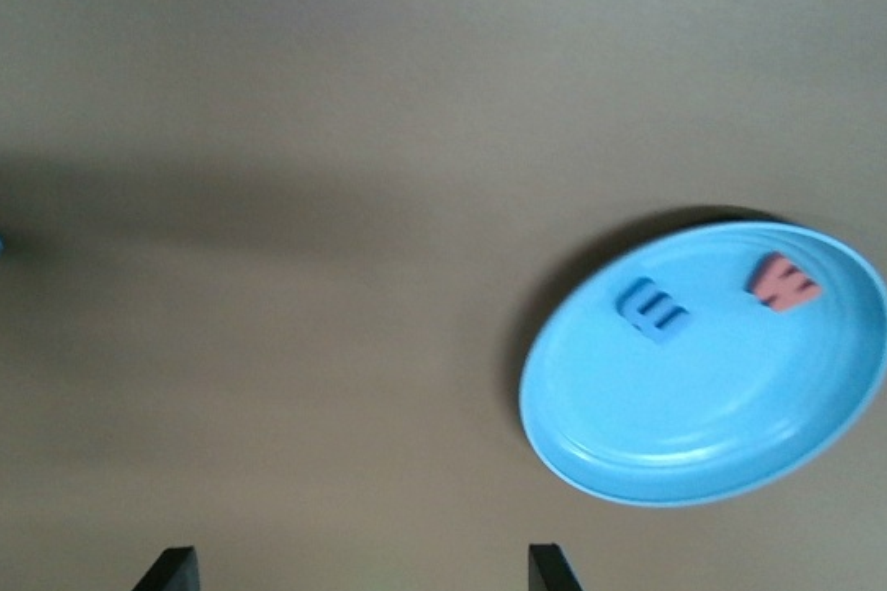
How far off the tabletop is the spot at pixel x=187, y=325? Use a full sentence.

Measured up from the tabletop, the spot at pixel x=187, y=325 is at 0.0 cm.

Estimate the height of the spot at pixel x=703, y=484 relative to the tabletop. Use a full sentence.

Measured up from the tabletop, the spot at pixel x=703, y=484 is at 2.0 cm.

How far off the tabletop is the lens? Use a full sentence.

The camera is 29.4 cm above the tabletop.

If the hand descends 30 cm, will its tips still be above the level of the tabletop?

No.

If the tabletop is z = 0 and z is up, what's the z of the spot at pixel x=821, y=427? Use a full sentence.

The spot at pixel x=821, y=427 is 2.0 cm above the tabletop.

